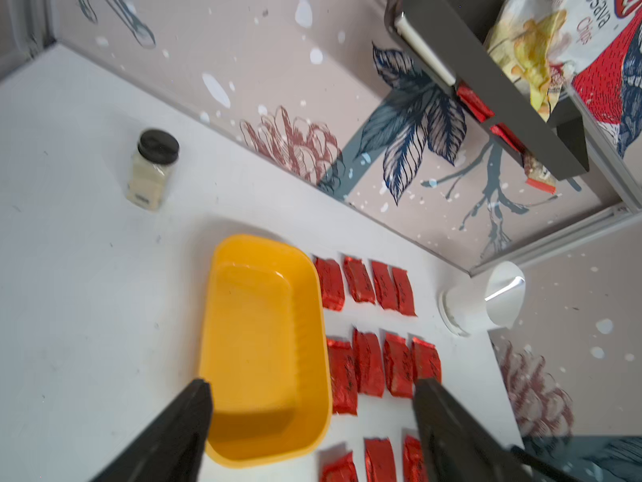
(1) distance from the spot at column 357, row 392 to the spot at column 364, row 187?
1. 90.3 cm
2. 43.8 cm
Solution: 2
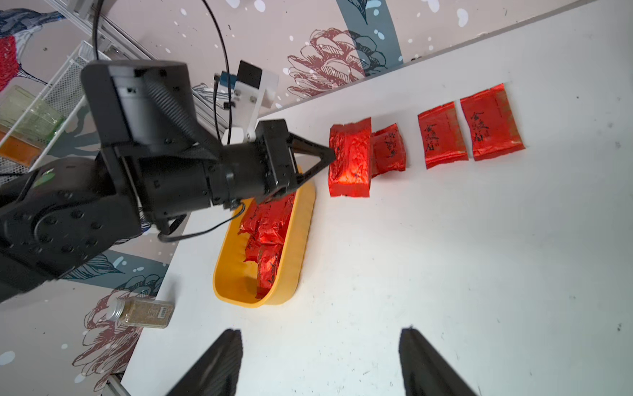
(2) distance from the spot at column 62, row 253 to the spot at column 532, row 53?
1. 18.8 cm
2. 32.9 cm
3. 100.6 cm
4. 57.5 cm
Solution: 4
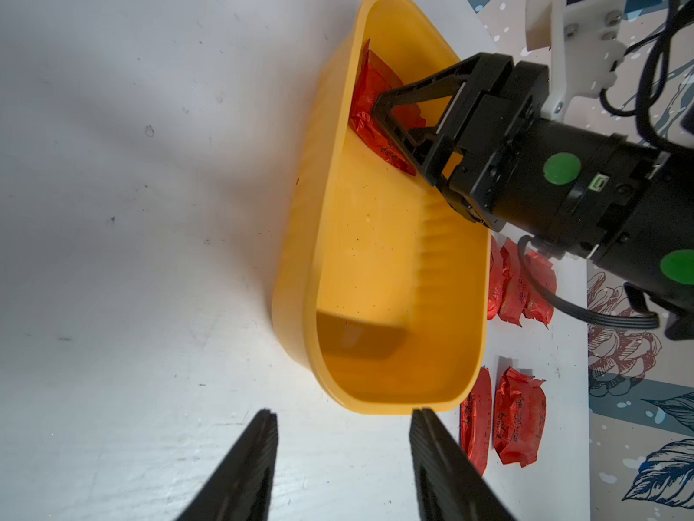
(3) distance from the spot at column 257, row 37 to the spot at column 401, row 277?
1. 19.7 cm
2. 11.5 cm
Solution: 1
